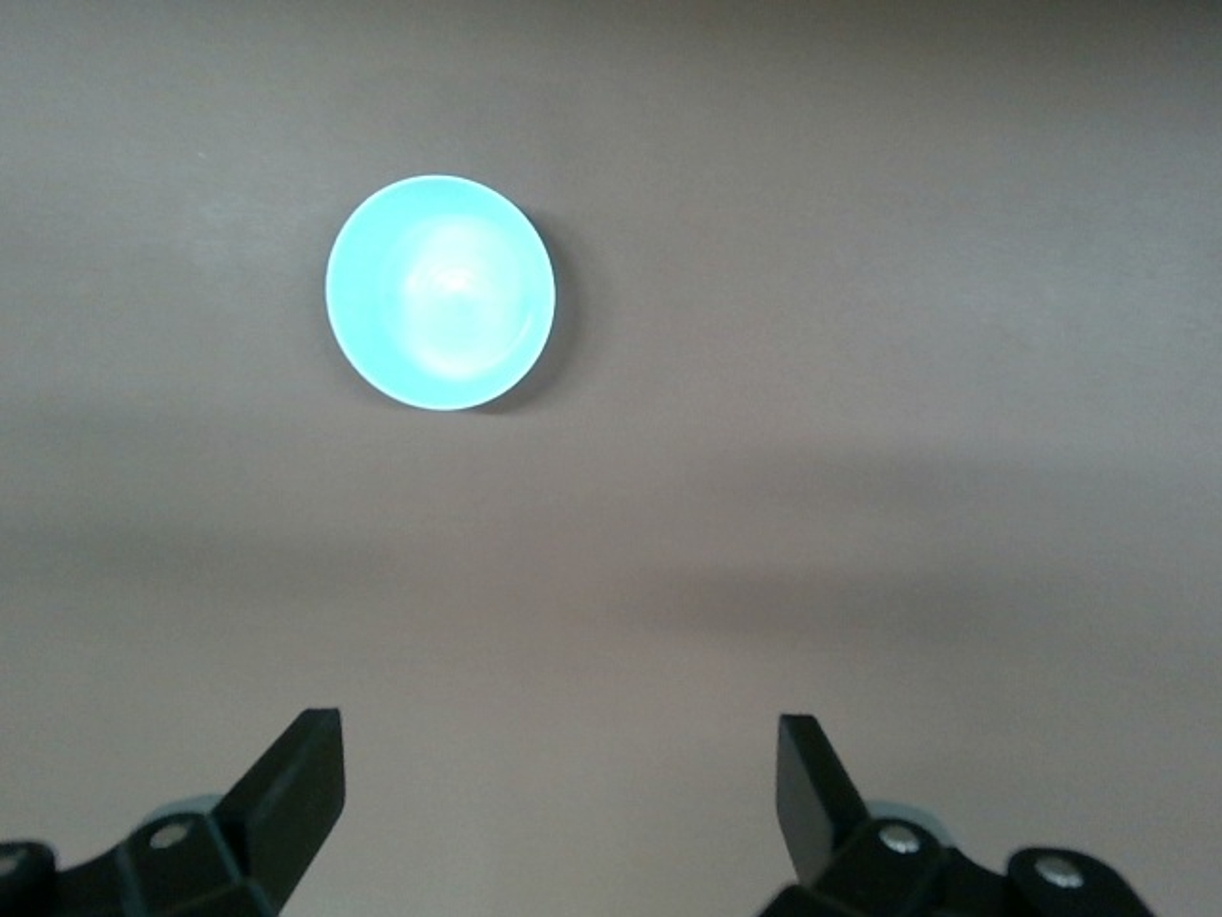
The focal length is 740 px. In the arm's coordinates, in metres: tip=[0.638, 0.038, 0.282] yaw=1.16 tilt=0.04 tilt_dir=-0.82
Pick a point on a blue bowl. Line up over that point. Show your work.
Blue bowl: at (440, 268)
Going straight down, the gripper lands at: (600, 489)
Offset right in the picture ≈ -0.088 m
Offset up in the picture ≈ 0.130 m
Picture right, in the arm's axes = (cos(yaw), sin(yaw)) = (cos(1.16), sin(1.16)) = (0.399, 0.917)
Picture up, in the arm's axes = (-sin(yaw), cos(yaw)) = (-0.917, 0.399)
Move = offset right × picture right + offset up × picture up = -0.088 × (0.399, 0.917) + 0.130 × (-0.917, 0.399) = (-0.154, -0.029) m
Target = tip + move = (0.638, 0.038) + (-0.154, -0.029) = (0.484, 0.009) m
Distance to move = √((-0.154)² + (-0.029)²) = 0.157 m
Lined up before moving (within 0.02 m)? 0.157 ≥ 0.02, so no
